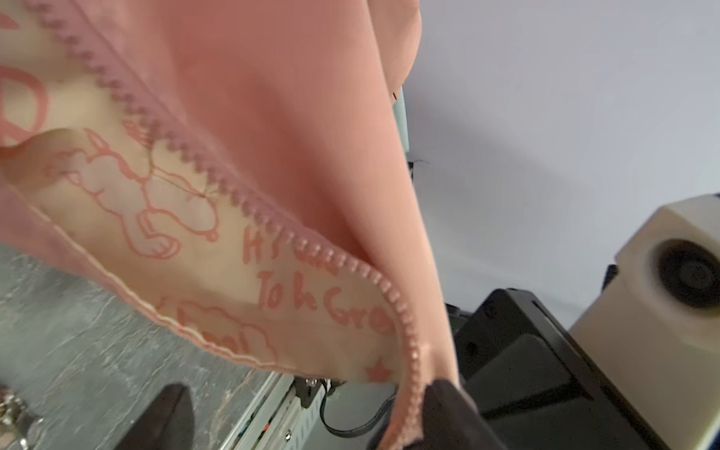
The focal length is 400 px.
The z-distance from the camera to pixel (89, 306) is 7 in.
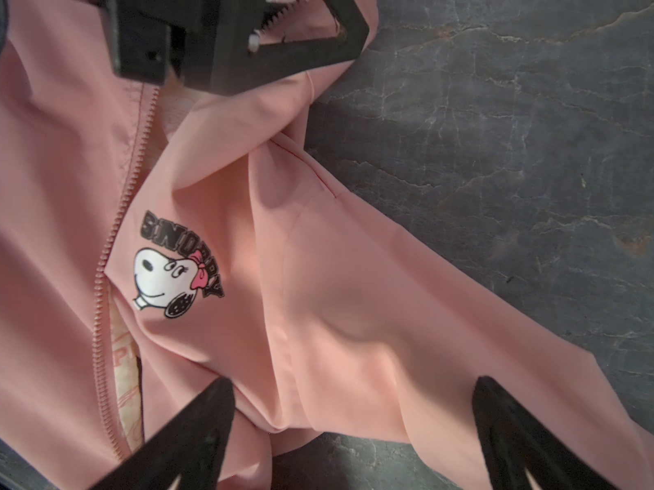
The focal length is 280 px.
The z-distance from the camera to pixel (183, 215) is 6 in.
